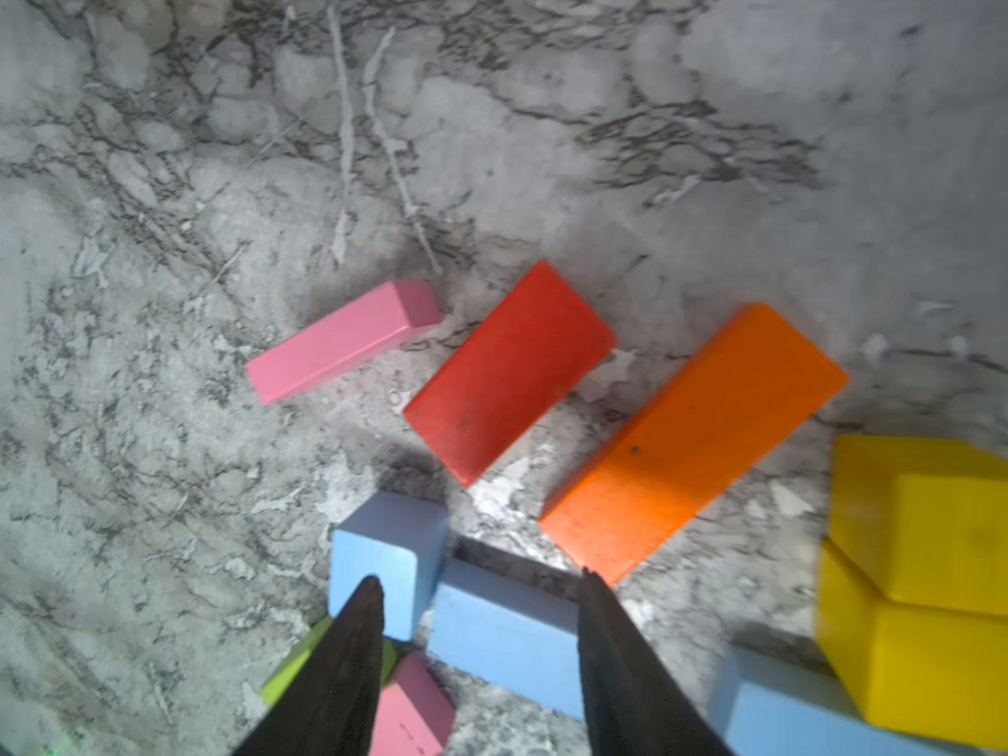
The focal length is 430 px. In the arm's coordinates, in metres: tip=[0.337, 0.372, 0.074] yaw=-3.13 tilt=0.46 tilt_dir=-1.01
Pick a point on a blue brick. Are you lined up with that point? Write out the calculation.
Blue brick: pixel (502, 638)
Where the gripper would land: (528, 496)
Error right in the picture: about -0.005 m
Error up in the picture: about -0.042 m
Picture right, in the arm's axes = (cos(yaw), sin(yaw)) = (cos(-3.13), sin(-3.13)) = (-1.000, -0.012)
Picture up, in the arm's axes = (-sin(yaw), cos(yaw)) = (0.012, -1.000)
Move = error right * picture right + error up * picture up = -0.005 * (-1.000, -0.012) + (-0.042) * (0.012, -1.000) = (0.004, 0.042) m
Target = tip + move = (0.337, 0.372) + (0.004, 0.042) = (0.341, 0.414) m
Length of the move = sqrt(0.004^2 + 0.042^2) = 0.042 m
Lined up (within 0.02 m)? 0.042 >= 0.02, so no
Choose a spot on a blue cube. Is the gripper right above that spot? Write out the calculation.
Blue cube: pixel (389, 551)
Where the gripper would land: (528, 496)
Error right in the picture: about -0.040 m
Error up in the picture: about -0.012 m
Picture right, in the arm's axes = (cos(yaw), sin(yaw)) = (cos(-3.13), sin(-3.13)) = (-1.000, -0.012)
Picture up, in the arm's axes = (-sin(yaw), cos(yaw)) = (0.012, -1.000)
Move = error right * picture right + error up * picture up = -0.040 * (-1.000, -0.012) + (-0.012) * (0.012, -1.000) = (0.040, 0.012) m
Target = tip + move = (0.337, 0.372) + (0.040, 0.012) = (0.377, 0.384) m
Length of the move = sqrt(0.040^2 + 0.012^2) = 0.042 m
Lined up (within 0.02 m)? 0.042 >= 0.02, so no
